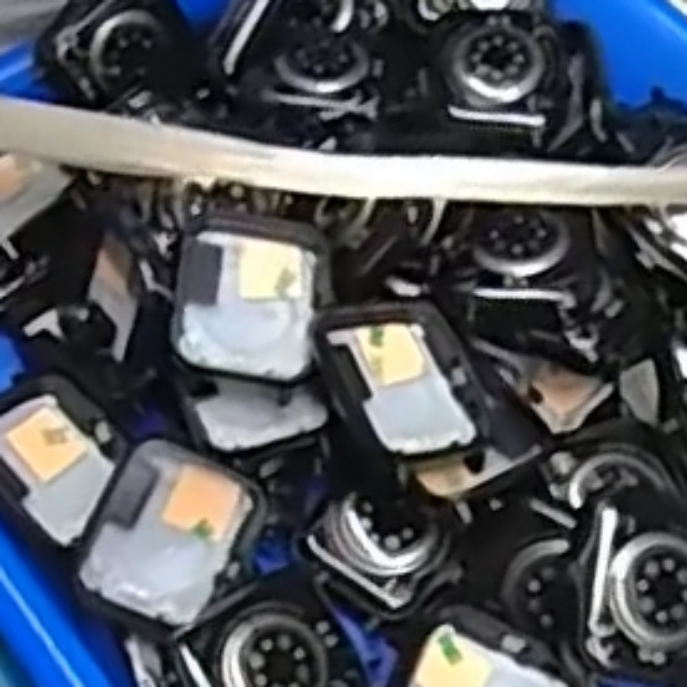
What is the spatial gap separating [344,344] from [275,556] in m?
0.053

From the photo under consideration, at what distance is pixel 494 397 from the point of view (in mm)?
369

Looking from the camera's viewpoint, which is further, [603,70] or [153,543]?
[603,70]

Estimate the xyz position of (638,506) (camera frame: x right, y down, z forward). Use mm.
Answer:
(66, 37, 341)

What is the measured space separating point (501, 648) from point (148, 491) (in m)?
0.088

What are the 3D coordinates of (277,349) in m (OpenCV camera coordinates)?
(-0.016, 0.002, 0.367)

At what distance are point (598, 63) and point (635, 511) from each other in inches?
5.37

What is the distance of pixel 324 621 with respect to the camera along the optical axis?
0.346 metres

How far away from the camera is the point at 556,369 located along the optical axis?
38.7 cm

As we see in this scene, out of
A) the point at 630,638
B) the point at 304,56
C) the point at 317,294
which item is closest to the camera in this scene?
the point at 630,638

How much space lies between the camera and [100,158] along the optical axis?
36.1cm

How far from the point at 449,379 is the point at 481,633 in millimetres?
62

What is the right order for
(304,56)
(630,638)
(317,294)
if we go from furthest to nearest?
(304,56) > (317,294) > (630,638)

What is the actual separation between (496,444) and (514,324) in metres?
0.032

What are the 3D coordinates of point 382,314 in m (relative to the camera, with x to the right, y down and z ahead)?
(0.009, -0.007, 0.368)

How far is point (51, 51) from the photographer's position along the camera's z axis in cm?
41.1

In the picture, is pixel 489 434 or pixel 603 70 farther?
pixel 603 70

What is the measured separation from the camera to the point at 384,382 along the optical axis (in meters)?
0.365

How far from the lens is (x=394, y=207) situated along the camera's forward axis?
0.366 m

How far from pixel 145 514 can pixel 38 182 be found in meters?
0.108

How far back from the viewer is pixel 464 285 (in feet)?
1.210

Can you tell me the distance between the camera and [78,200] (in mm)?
385

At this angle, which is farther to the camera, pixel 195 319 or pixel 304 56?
pixel 304 56
